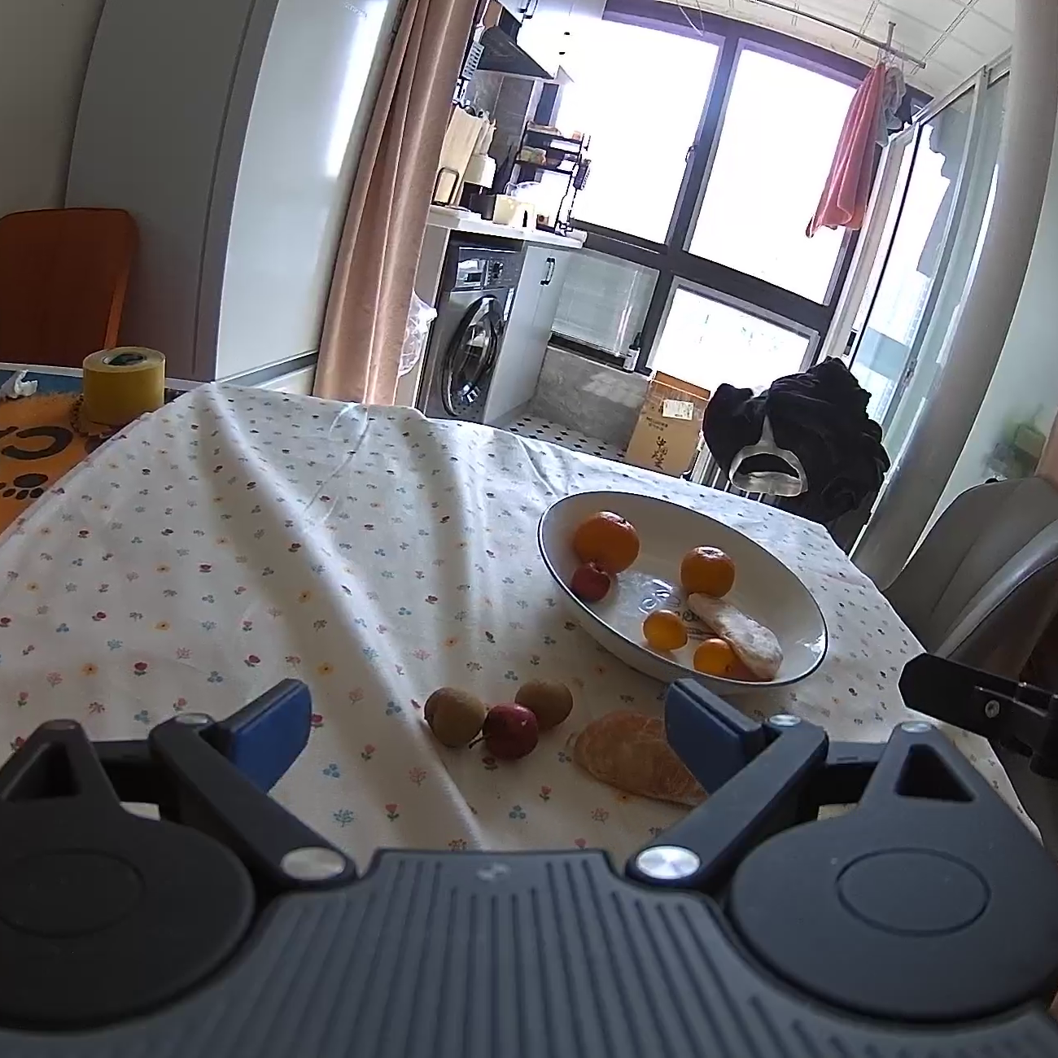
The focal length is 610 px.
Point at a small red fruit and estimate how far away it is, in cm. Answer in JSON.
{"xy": [512, 731], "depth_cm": 26.2}
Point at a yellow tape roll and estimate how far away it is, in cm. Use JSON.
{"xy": [124, 383], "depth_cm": 44.3}
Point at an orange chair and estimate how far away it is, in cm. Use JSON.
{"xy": [50, 269], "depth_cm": 81.1}
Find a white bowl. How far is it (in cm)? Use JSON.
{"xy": [563, 522], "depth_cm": 41.4}
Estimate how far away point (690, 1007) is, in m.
0.038
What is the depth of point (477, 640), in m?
0.332
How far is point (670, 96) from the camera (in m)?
2.252
